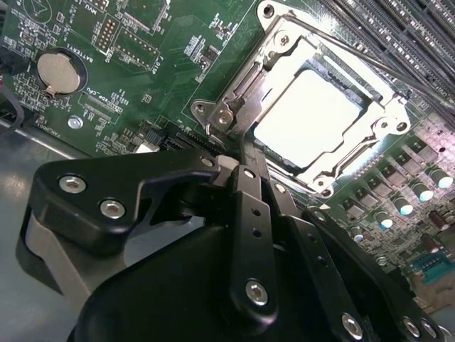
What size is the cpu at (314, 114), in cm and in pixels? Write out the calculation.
True size ≈ 4.3 cm
Edge pixels: (282, 155), (335, 88)
Apparent size = √((335 - 282)² + (155 - 88)²) = 85 px
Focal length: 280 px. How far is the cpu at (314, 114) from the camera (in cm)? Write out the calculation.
Distance = focal length · true size / apparent size = 280 · 4.3 / 85 = 14.2 cm
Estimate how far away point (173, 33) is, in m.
0.131
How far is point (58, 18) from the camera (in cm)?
12.8
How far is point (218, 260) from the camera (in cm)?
7.6
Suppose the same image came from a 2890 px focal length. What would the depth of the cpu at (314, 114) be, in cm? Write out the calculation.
Distance = focal length · true size / apparent size = 2890 · 4.3 / 85 = 146.2 cm
